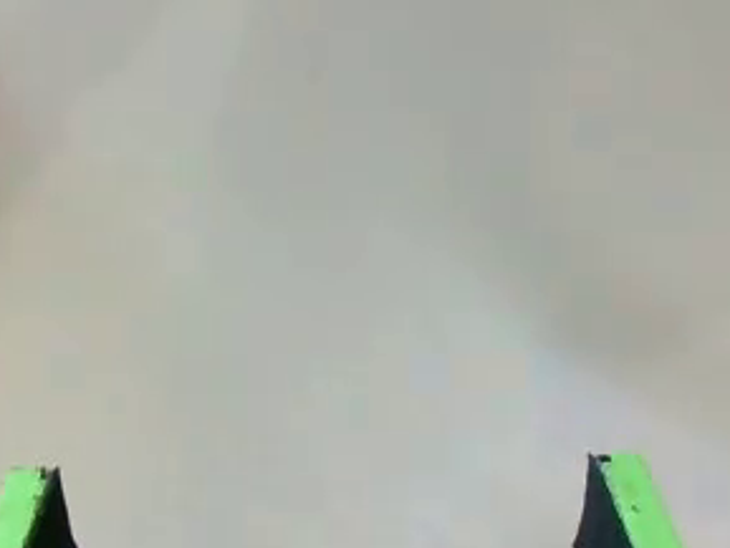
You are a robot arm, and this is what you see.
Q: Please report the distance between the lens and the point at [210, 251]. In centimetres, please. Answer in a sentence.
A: The distance from the camera to the point at [210, 251] is 33.5cm.
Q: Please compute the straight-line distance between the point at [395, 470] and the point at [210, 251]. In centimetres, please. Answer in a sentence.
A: Taking depth into account, the point at [395, 470] and the point at [210, 251] are 10.6cm apart.
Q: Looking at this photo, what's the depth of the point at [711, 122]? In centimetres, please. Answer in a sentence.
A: The estimated depth of the point at [711, 122] from the camera is 32.4cm.
